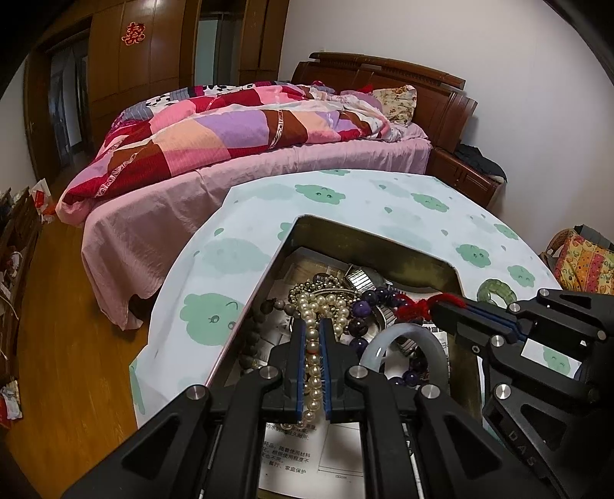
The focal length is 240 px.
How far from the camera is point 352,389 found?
7.2cm

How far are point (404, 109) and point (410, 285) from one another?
166.7cm

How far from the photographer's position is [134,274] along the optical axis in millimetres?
594

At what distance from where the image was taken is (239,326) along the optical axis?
11.4 centimetres

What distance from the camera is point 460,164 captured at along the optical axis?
1.21m

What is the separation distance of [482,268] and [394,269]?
16.3 centimetres

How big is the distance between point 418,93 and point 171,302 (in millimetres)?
1965

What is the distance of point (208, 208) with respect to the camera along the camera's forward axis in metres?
0.67

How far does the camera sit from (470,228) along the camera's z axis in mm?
312

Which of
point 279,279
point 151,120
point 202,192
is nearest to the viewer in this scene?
point 279,279

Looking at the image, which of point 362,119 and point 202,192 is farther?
point 362,119

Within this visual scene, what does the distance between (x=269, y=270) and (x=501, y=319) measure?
137mm

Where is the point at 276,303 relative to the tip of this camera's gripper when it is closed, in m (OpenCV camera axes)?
(-0.024, -0.006, 0.041)

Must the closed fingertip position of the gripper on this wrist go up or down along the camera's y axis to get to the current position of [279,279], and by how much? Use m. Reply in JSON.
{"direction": "up", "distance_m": 0.022}

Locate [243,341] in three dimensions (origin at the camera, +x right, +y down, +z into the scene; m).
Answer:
(-0.040, 0.047, 0.136)

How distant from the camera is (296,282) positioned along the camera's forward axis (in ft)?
0.64

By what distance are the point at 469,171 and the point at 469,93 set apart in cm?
71.7

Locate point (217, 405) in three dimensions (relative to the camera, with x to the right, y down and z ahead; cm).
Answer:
(-3.0, 4.7, 6.3)

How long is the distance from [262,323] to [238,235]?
0.10 m

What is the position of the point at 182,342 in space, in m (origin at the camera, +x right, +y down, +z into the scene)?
(-0.088, 0.054, 0.140)

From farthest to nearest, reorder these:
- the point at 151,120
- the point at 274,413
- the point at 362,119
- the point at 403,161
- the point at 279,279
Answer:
1. the point at 403,161
2. the point at 362,119
3. the point at 151,120
4. the point at 279,279
5. the point at 274,413

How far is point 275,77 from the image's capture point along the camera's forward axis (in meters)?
2.59

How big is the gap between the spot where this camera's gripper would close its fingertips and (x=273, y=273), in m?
0.05

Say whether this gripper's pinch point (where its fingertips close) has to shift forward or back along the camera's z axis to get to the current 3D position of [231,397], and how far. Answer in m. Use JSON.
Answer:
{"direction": "back", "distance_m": 0.063}

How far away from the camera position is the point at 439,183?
1.330ft

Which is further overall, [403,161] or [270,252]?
[403,161]

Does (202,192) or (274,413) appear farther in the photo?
(202,192)
